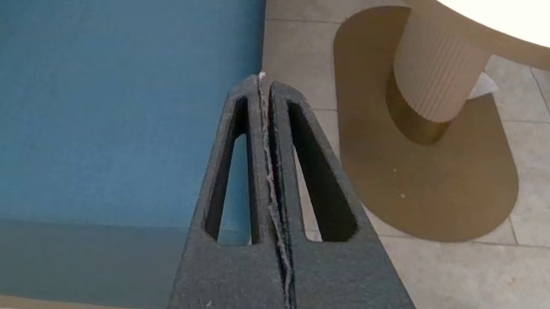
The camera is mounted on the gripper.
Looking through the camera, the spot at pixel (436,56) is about 99.2 cm away.
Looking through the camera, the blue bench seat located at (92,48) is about 66.2 cm away.
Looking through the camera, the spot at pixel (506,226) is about 112.4 cm away.
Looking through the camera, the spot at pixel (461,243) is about 108.9 cm away.
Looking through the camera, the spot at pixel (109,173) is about 55.4 cm away.
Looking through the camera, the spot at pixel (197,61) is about 65.5 cm away.
